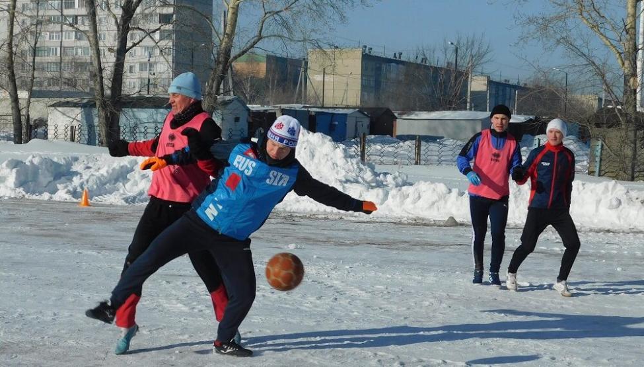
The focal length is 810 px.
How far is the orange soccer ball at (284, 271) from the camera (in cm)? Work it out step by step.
Edges: (264, 272), (304, 272)
Real size: about 28.0 cm
Apparent size = 304 - 264 = 40 px
Depth = focal length * real size / apparent size = 810 * 28.0 / 40 = 567.0 cm
